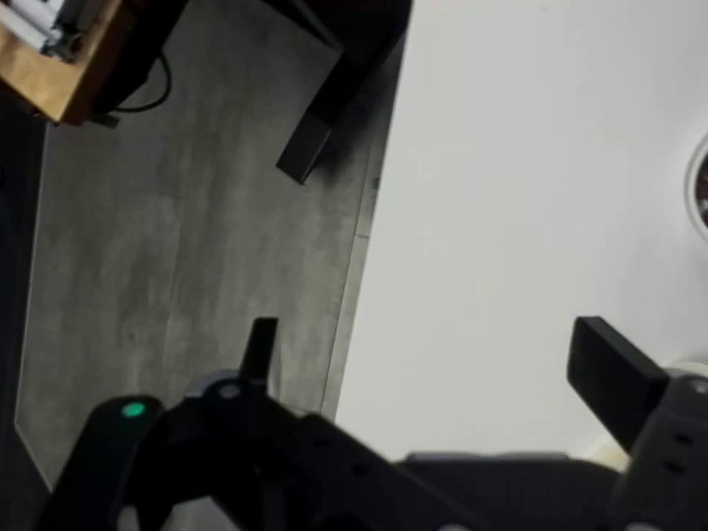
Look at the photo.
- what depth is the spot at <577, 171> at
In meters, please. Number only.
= 0.338
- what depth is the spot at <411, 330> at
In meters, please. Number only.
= 0.373
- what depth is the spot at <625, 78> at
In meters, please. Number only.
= 0.328
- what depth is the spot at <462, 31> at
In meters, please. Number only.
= 0.348
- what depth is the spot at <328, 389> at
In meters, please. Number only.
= 1.303
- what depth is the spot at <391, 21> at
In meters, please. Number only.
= 1.043
